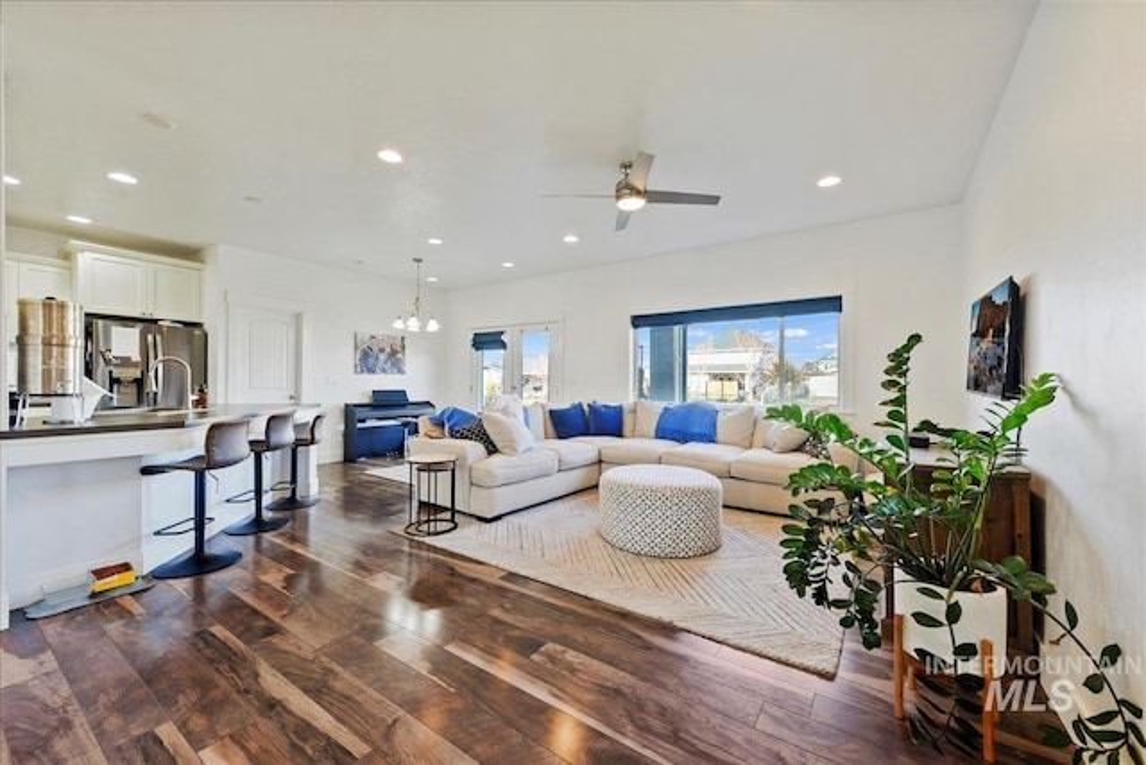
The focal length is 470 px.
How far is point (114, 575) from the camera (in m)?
2.57
